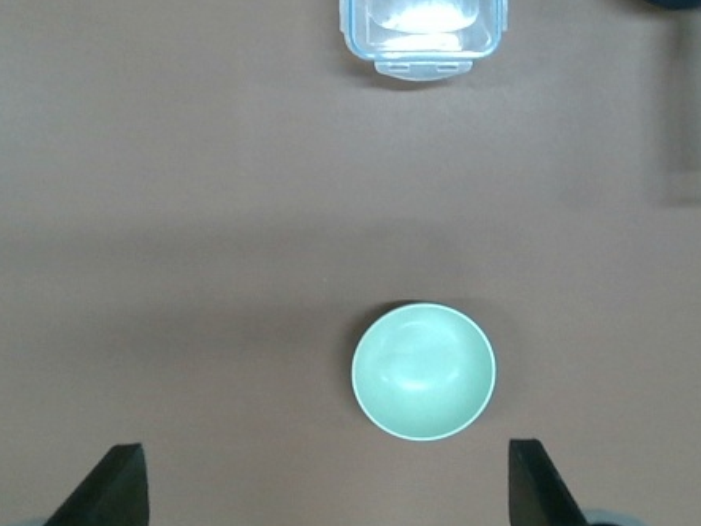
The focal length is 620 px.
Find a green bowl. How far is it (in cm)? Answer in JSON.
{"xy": [422, 369], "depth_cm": 61.4}
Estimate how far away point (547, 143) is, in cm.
59.3
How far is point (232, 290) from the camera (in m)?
0.610
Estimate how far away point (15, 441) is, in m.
0.629
